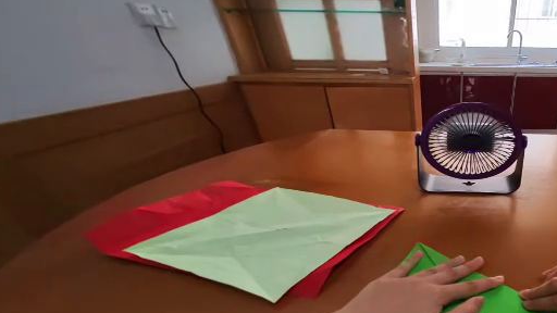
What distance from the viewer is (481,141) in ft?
1.516

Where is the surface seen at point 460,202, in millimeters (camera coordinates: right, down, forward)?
(239, 79, 453)

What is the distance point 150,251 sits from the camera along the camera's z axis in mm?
485

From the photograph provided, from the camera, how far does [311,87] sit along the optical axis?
1.880m

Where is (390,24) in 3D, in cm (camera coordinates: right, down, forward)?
(51.7, -86.1, 178.8)

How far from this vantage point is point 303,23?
224.9cm

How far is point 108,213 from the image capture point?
582mm

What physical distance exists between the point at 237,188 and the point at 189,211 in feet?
0.280

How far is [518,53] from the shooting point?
280.0 cm

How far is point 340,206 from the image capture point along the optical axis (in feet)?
1.677

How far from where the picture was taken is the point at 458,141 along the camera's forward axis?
0.474 metres

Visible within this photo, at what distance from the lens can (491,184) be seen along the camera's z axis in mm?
478

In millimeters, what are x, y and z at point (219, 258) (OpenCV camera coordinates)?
(-61, 147, 437)

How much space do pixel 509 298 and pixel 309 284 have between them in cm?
19.2
